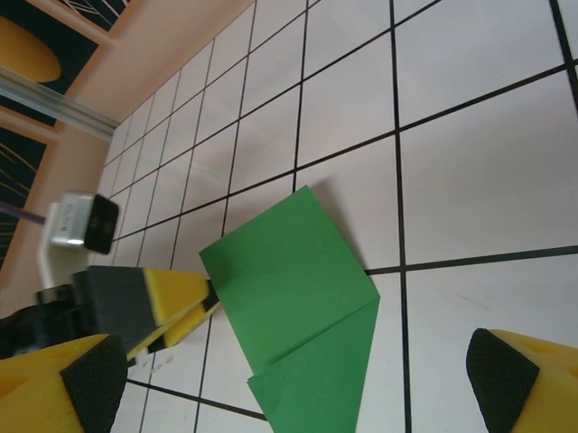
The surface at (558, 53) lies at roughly 0.193m from the camera.
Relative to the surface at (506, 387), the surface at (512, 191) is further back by 0.111m.
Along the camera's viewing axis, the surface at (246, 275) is 0.272m out.
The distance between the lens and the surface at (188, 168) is 0.482m.
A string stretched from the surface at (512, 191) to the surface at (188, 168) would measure 0.393m.
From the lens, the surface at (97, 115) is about 0.816m away.
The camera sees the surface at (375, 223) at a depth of 0.244m.
